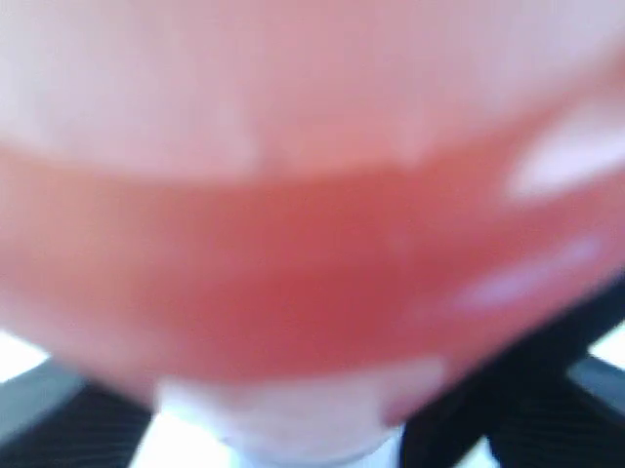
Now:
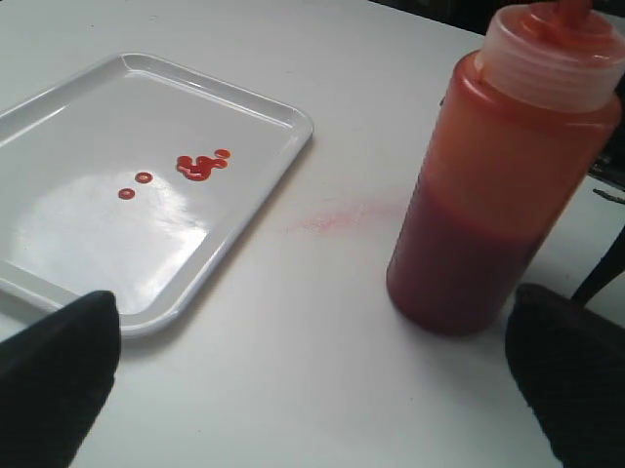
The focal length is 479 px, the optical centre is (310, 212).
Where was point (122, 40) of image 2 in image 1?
out of view
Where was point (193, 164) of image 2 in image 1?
out of view
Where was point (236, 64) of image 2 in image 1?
out of view
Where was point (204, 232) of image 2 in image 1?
out of view
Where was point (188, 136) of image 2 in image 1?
out of view
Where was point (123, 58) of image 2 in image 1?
out of view
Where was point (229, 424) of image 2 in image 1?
out of view
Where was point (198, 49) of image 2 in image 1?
out of view
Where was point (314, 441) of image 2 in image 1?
out of view
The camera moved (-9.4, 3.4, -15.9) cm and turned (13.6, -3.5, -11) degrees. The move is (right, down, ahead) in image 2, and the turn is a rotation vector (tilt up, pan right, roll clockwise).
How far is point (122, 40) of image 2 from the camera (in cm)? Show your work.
Same point in image 1: out of view, so can't triangulate
Depth by eye ≈ 47.5 cm
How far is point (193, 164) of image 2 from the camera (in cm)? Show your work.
Same point in image 1: out of view, so can't triangulate
Depth by eye ≈ 35.8 cm
